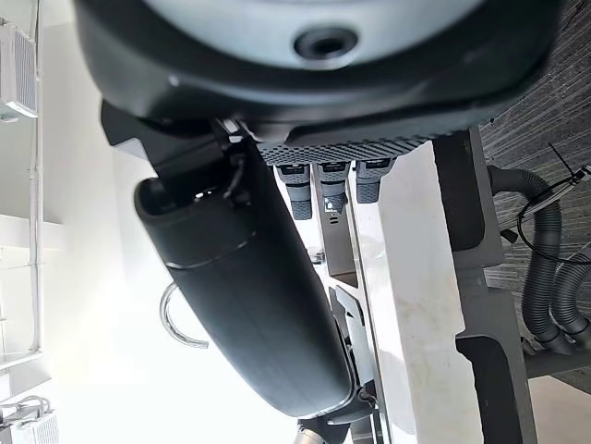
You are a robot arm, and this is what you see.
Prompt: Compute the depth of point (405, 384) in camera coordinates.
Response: 9.7 in

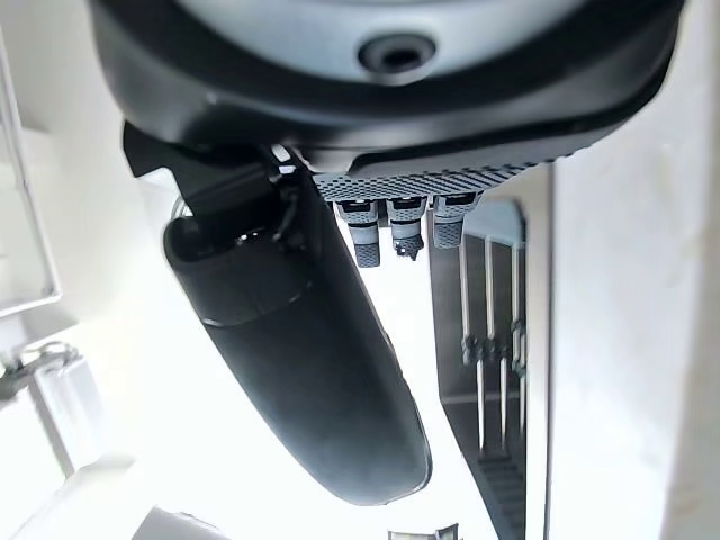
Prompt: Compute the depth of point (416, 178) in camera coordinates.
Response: 3.3 in

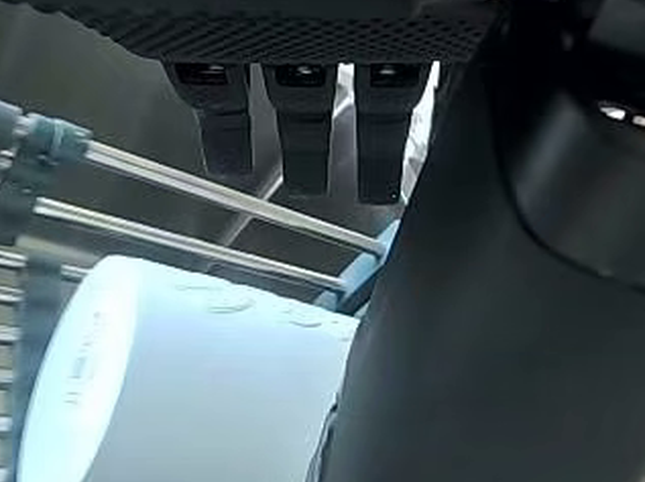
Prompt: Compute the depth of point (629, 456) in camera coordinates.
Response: 2.7 in

